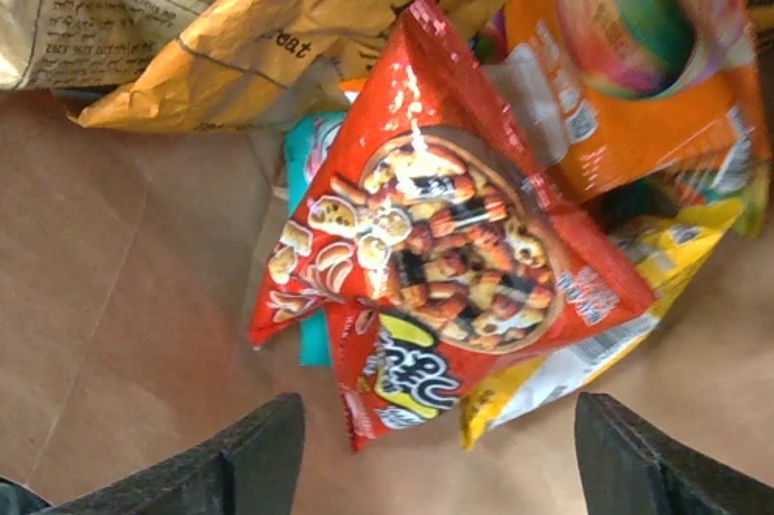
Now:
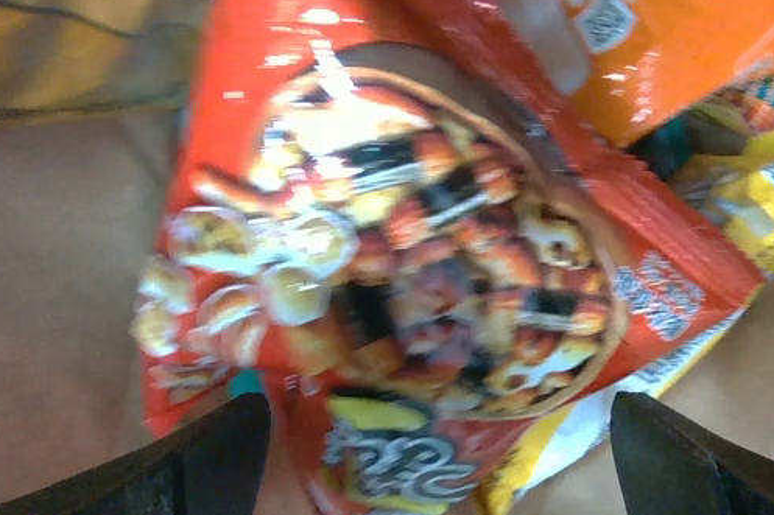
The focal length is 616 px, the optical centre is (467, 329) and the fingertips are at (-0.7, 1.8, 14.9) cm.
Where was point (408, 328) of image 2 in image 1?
[432, 282]
